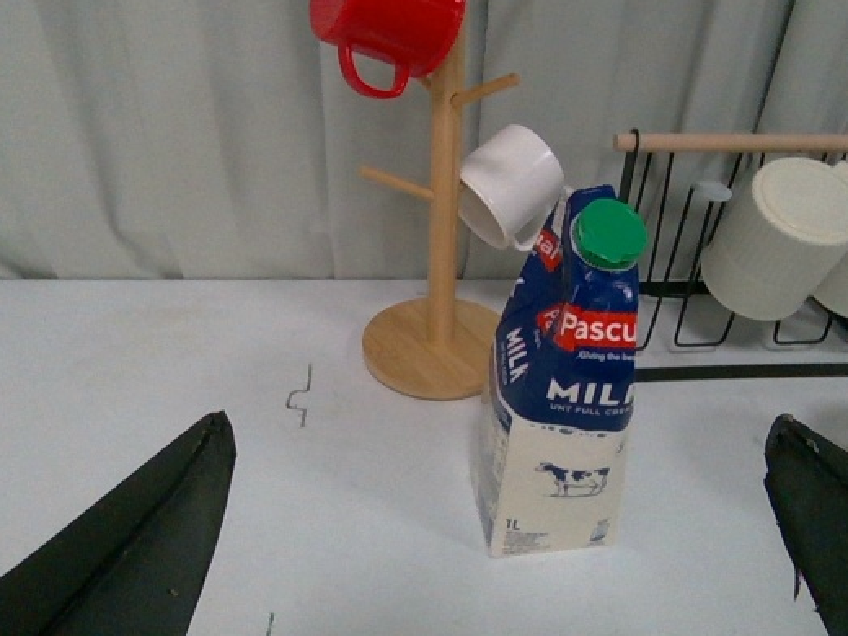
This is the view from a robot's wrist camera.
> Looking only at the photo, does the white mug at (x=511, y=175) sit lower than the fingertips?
no
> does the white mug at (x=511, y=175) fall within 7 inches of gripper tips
no
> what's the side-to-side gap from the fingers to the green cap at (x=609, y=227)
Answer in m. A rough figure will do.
0.07 meters to the right
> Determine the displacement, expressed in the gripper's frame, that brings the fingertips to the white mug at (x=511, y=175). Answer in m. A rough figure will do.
0.05 meters to the right, 0.09 meters down, 0.36 meters forward
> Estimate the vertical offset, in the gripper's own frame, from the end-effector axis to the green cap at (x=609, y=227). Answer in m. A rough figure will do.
0.05 meters down
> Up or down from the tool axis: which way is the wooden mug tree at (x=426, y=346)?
down
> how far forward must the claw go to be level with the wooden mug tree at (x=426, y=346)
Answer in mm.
345 millimeters
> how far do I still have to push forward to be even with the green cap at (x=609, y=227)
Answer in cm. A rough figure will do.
18 centimeters
